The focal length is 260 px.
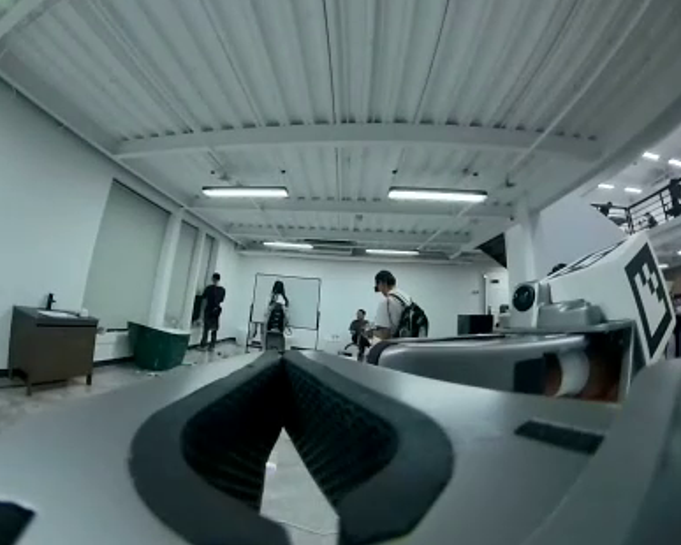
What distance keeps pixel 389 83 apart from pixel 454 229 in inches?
149.04

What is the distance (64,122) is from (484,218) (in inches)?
237.42

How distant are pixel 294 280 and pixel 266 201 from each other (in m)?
1.482

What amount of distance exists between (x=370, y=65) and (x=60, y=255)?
147.28 inches

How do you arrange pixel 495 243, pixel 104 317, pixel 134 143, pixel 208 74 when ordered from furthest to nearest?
1. pixel 495 243
2. pixel 104 317
3. pixel 134 143
4. pixel 208 74

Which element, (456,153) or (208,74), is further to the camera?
(456,153)

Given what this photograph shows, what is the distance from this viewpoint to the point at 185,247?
4607 mm

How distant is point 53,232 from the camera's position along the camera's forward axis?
6.120 ft

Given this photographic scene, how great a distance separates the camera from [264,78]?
1721 millimetres

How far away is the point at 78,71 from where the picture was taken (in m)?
1.193

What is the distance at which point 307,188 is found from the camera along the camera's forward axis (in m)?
3.914

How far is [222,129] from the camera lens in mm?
2354

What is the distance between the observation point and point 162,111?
196.6 centimetres

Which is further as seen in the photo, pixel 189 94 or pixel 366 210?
pixel 366 210

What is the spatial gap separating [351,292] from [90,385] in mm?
4365

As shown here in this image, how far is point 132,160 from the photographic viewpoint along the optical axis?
2.698 meters

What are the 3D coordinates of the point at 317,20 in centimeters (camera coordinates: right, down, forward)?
(-6.2, -159.4, 124.1)

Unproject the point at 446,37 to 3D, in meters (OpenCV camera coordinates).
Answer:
(0.814, -1.528, 1.382)

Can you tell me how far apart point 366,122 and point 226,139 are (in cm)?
145.1

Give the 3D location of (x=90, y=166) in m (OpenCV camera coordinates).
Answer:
(-3.098, -1.249, 2.218)

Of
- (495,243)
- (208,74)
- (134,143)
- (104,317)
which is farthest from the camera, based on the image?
(495,243)

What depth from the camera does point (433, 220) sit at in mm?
4849

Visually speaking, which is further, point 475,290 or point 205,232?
point 475,290
